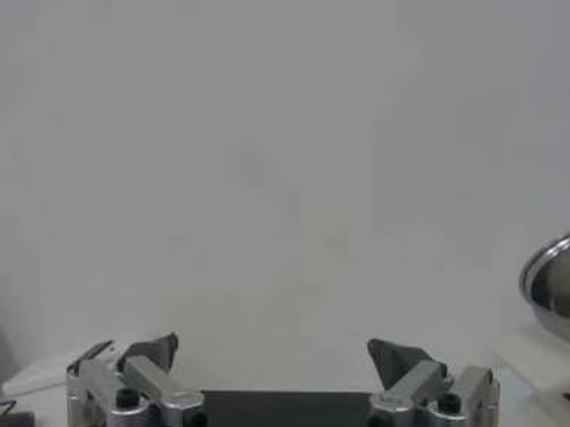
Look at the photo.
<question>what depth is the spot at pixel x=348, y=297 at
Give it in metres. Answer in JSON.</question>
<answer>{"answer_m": 0.716}</answer>
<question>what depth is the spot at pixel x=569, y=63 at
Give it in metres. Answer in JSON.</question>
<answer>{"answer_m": 0.648}</answer>
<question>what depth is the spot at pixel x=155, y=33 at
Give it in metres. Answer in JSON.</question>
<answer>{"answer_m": 0.694}</answer>
